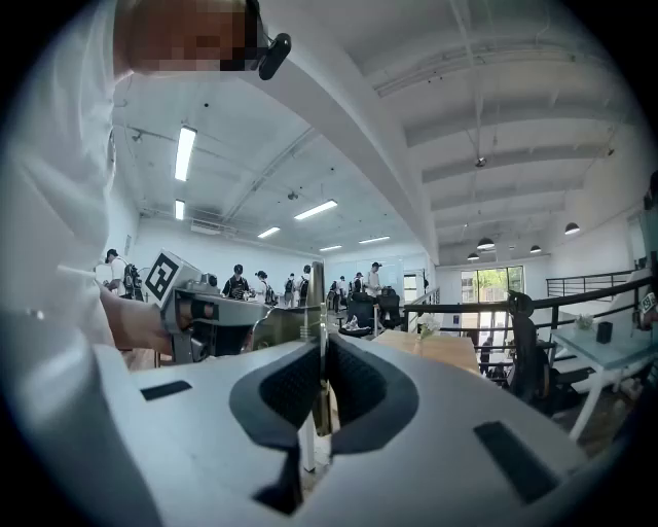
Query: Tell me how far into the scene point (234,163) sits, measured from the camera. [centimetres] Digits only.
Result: 244.8
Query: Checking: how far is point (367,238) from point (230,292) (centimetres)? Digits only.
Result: 515.3
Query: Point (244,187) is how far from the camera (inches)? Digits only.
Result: 130.9
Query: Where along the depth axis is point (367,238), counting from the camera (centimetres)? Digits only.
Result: 619.3
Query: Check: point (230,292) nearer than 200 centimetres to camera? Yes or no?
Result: no
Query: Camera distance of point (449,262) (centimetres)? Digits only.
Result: 604.9
